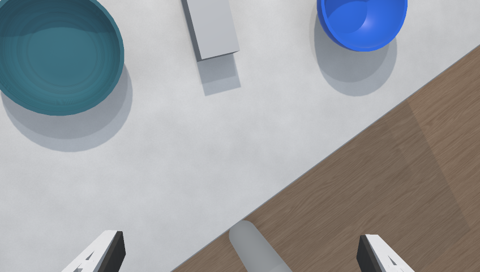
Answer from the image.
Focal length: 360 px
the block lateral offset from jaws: left by 2.6 cm
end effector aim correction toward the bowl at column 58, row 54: left by 14.4 cm, up by 1.9 cm
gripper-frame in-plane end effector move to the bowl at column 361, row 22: right by 11.2 cm, up by 3.4 cm
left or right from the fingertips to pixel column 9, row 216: left
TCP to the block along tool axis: 20.9 cm
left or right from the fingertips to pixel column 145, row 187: left
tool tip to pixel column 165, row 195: 22.0 cm
